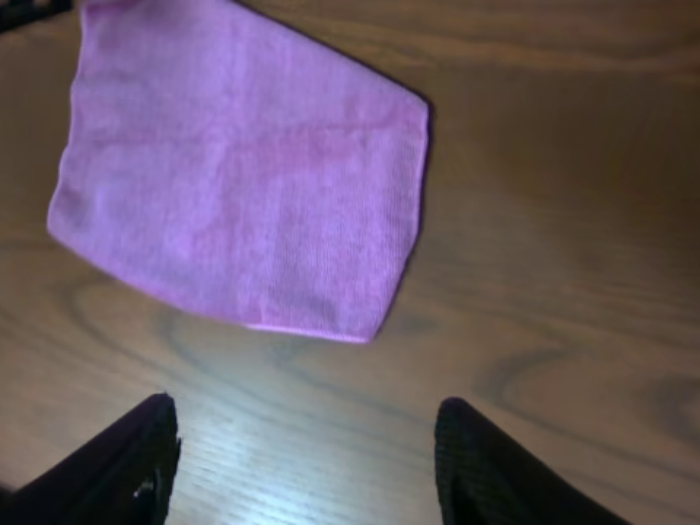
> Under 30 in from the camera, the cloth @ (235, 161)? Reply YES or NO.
YES.
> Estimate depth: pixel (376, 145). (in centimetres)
33.4 cm.
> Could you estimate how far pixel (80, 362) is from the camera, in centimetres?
35.8 cm.
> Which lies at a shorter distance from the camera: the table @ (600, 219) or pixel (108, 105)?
The table @ (600, 219).
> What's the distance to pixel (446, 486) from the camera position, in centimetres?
9.6 cm.
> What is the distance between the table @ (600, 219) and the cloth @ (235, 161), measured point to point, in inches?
9.9 in.
